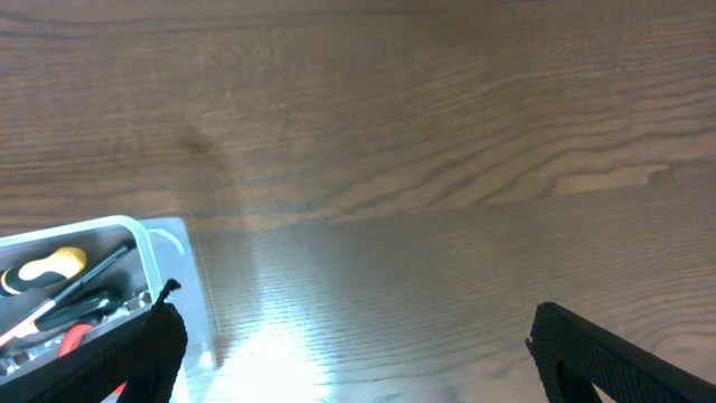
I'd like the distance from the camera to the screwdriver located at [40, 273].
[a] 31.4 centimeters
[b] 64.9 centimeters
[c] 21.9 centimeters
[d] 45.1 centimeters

a

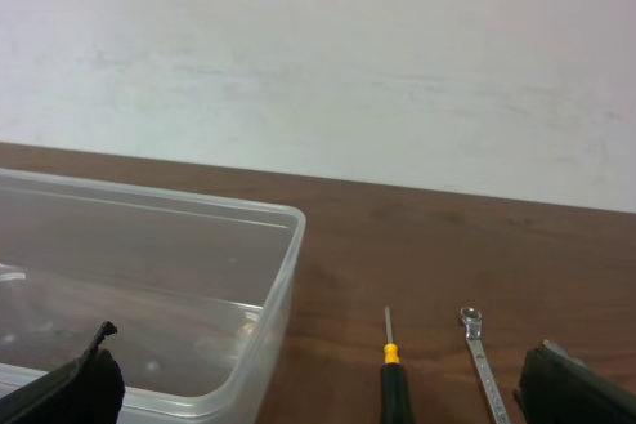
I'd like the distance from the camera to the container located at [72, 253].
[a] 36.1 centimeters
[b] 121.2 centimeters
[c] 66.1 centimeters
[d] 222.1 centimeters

a

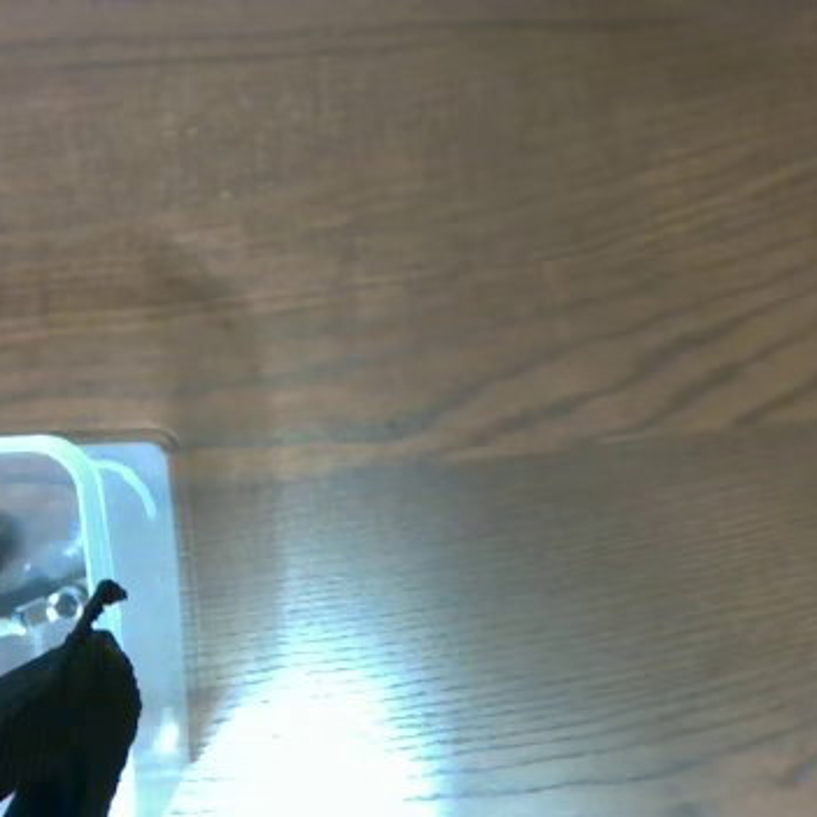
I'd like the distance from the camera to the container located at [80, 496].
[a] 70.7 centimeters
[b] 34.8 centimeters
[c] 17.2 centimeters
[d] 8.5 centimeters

b

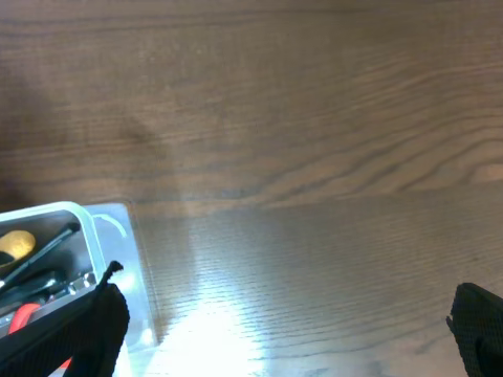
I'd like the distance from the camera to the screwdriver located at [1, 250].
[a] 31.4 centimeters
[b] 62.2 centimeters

a

